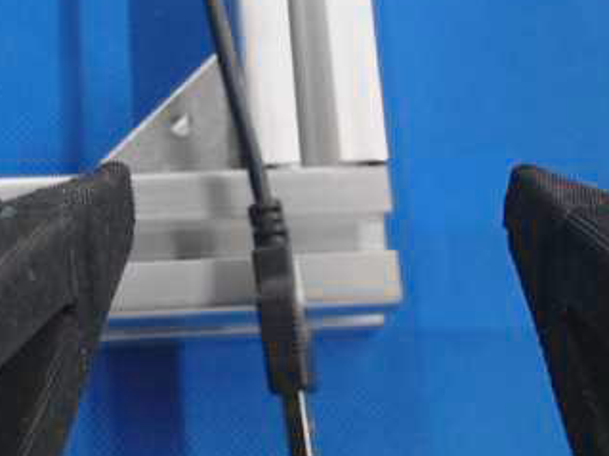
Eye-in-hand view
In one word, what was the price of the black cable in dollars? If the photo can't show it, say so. Unknown
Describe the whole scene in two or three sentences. A black cable with a connector hangs down in front of silver metal bars that meet at a corner. Behind them is a bright blue surface. Dark, ridged gripper fingers come into view at the left and right edges.
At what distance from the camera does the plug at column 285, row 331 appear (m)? About 0.208 m
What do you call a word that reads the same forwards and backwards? A palindrome
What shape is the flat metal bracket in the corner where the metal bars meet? Roughly triangular
